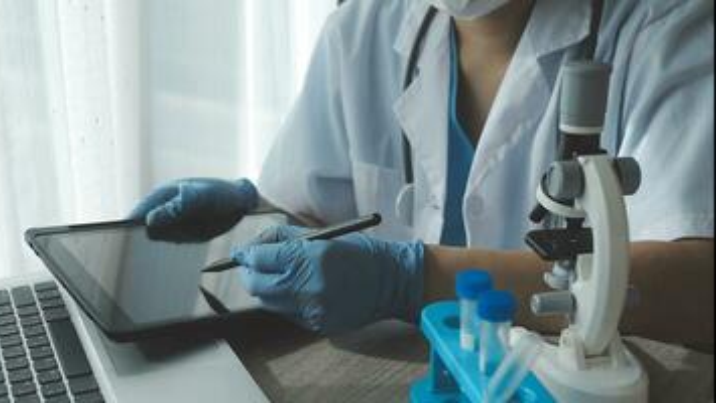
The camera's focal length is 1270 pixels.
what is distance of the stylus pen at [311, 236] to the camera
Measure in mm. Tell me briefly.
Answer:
The estimated depth of the stylus pen at [311, 236] from the camera is 1244 mm.
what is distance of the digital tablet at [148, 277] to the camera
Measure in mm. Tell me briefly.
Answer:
The estimated depth of the digital tablet at [148, 277] from the camera is 1229 mm.
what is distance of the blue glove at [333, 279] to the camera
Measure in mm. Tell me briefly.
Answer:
The estimated depth of the blue glove at [333, 279] from the camera is 1183 mm.
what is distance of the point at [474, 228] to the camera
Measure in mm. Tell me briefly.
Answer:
The estimated depth of the point at [474, 228] from the camera is 1460 mm.
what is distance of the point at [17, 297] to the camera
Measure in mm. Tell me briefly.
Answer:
The estimated depth of the point at [17, 297] from the camera is 1254 mm.
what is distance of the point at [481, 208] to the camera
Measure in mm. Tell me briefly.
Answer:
The estimated depth of the point at [481, 208] from the camera is 1449 mm.
